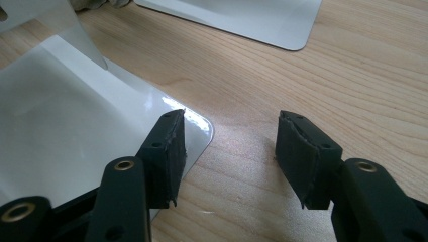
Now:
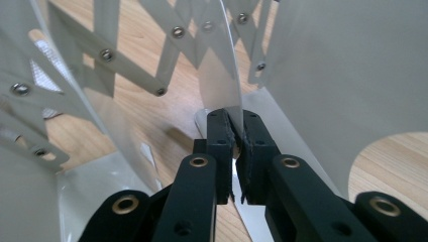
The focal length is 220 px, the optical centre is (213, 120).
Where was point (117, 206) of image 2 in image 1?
on the gripper
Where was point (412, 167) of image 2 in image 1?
out of view
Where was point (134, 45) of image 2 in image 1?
out of view
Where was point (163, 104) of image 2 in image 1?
out of view
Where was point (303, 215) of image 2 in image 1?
on the gripper
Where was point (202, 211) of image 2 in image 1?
on the gripper
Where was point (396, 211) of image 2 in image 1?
on the gripper
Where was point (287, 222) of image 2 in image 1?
on the gripper
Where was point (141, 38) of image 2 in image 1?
out of view
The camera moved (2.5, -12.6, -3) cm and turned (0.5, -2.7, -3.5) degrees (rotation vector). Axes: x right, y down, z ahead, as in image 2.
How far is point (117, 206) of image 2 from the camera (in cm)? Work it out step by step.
Same point in image 1: it moves with the camera, so can't triangulate
Depth by eye ≈ 5.8 cm
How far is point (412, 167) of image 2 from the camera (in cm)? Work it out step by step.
Same point in image 1: out of view, so can't triangulate
Depth by eye ≈ 19.4 cm
